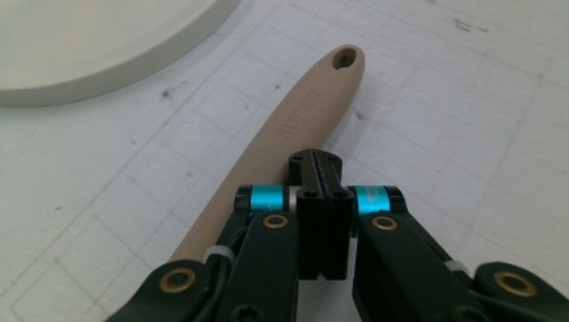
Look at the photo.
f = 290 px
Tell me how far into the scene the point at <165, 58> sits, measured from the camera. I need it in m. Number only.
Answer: 0.141
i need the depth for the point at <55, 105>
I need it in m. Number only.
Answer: 0.139
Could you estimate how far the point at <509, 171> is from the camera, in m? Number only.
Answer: 0.112
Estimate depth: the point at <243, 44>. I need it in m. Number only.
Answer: 0.146
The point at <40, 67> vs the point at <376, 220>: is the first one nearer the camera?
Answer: Nope
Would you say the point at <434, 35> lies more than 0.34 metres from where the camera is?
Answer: Nope
